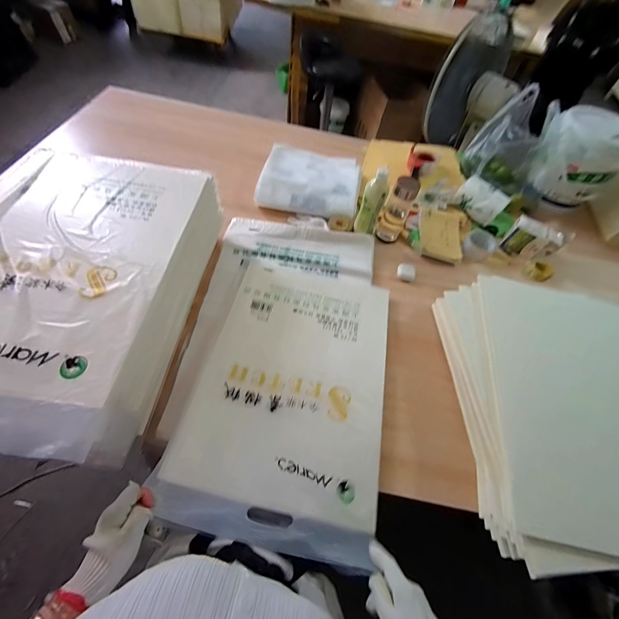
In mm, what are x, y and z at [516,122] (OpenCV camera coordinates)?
(670, -605, 980)

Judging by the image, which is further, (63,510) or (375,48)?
(375,48)

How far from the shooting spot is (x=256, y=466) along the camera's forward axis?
19.94 inches

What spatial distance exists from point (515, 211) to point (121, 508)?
126.7 cm

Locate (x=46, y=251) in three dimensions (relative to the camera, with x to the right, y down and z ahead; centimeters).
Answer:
(-46.9, -10.4, 54.1)

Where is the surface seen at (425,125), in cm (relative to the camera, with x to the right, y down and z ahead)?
(44.0, -69.6, 114.5)

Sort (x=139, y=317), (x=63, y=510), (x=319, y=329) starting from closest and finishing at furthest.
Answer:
(x=139, y=317), (x=319, y=329), (x=63, y=510)

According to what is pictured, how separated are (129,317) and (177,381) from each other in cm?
18.6

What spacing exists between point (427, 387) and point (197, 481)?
0.468 metres

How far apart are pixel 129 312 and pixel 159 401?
209mm

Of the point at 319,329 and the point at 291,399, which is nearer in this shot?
the point at 291,399

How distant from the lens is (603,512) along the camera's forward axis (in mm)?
745

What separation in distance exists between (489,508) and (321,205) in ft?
2.701

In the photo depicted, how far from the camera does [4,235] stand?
0.540 metres

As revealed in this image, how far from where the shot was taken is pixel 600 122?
925 mm

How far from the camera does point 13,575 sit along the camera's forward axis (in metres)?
1.061

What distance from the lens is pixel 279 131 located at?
4.149 ft

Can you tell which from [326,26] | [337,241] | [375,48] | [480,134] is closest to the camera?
[337,241]

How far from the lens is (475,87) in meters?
1.100

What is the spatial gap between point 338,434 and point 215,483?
0.231 metres

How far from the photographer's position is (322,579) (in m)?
0.529

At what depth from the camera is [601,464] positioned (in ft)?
2.519

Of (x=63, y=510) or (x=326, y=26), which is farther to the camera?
(x=326, y=26)
